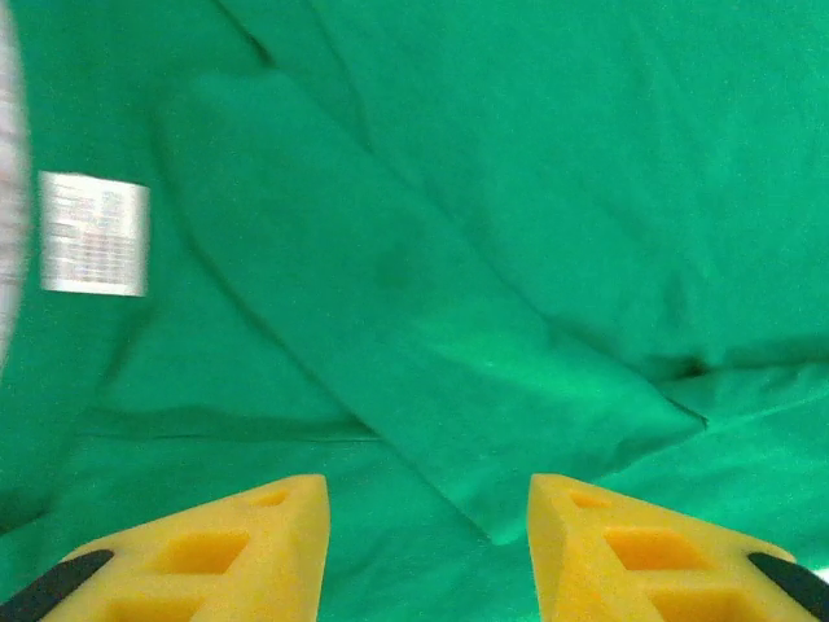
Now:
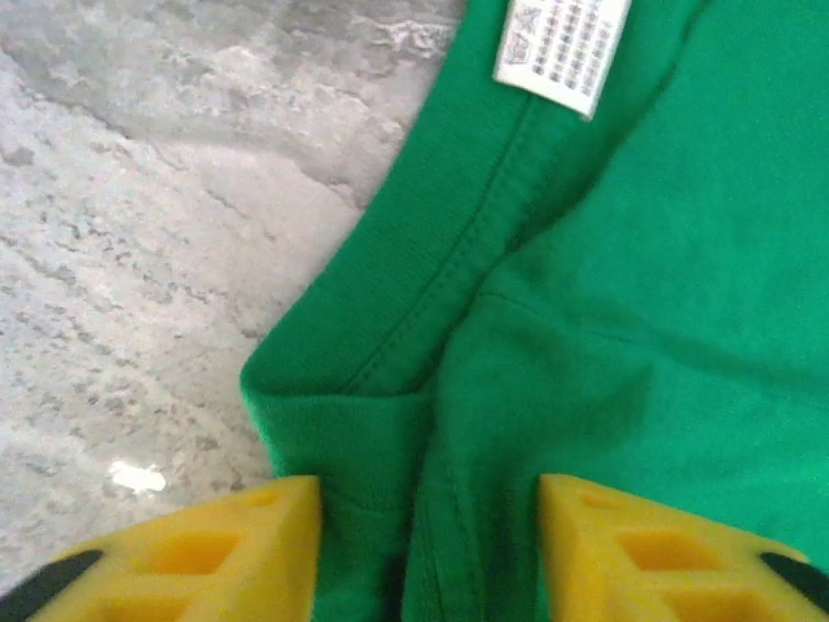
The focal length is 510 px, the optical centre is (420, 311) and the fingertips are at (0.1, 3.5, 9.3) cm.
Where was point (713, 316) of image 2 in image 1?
[280, 400]
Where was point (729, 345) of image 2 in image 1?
[303, 416]
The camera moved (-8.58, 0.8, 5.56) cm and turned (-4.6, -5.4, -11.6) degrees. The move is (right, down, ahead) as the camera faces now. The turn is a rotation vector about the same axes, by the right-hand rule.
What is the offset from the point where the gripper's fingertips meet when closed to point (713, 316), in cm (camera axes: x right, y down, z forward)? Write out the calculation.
Match in image 1: (280, 400)
Lens distortion: small
With the camera's turn undone = (280, 400) rotated by (4.6, 5.4, 11.6) degrees = (321, 333)
Disparity in x = 321 - 713 = -392 px
Pixels from centre = 321 - 420 = -99 px
Depth = (focal length * move right - pixels from centre * move ahead) / disparity = (510 * (-8.58) - (-99) * 5.56) / (-392) = (-4375.8 - (-550.44)) / (-392) = -3825.36 / (-392) = 9.8 cm
Right of the camera = (x - centre x) * depth / focal length = (713 - 420) * 9.8 / 510 = 5.6 cm
Down from the camera = (y - centre y) * depth / focal length = (316 - 311) * 9.8 / 510 = 0.1 cm
Offset = (right, down, depth) - fingertips = (5.6, 0.1, 9.8) - (0.1, 3.5, 9.3) = (5.5, -3.4, 0.5) cm
Is that point where the fingertips would close? no
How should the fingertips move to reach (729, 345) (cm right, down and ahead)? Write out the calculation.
Match in image 1: (303, 416)
Lens distortion: small
With the camera's turn undone = (303, 416) rotated by (4.6, 5.4, 11.6) degrees = (339, 353)
Disparity in x = 339 - 729 = -390 px
Pixels from centre = 339 - 420 = -81 px
Depth = (focal length * move right - pixels from centre * move ahead) / disparity = (510 * (-8.58) - (-81) * 5.56) / (-390) = (-4375.8 - (-450.36)) / (-390) = -3925.44 / (-390) = 10.1 cm
Right of the camera = (x - centre x) * depth / focal length = (729 - 420) * 10.1 / 510 = 6.1 cm
Down from the camera = (y - centre y) * depth / focal length = (345 - 311) * 10.1 / 510 = 0.7 cm
Offset = (right, down, depth) - fingertips = (6.1, 0.7, 10.1) - (0.1, 3.5, 9.3) = (6.0, -2.8, 0.8) cm
Is that point where the fingertips would close? no
